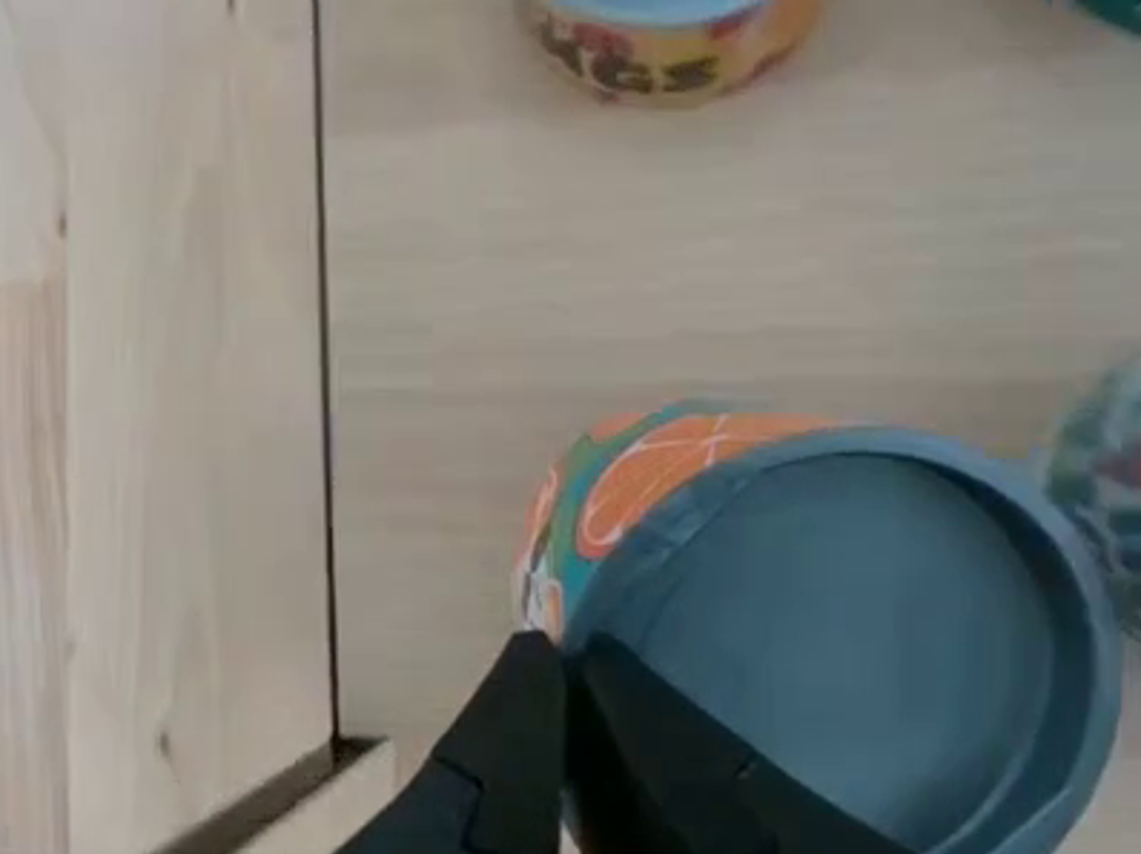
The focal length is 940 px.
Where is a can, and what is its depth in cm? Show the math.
Location: (655, 53)
Edge pixels: (543, 53), (786, 53)
Span in pixels = 786 - 543 = 243 px
Physical span ≈ 4.5 cm
Depth = focal length · physical span / span in pixels = 940 · 4.5 / 243 = 17.4 cm
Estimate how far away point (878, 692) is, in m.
0.118
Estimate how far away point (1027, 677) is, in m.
0.117
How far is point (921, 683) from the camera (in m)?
0.118
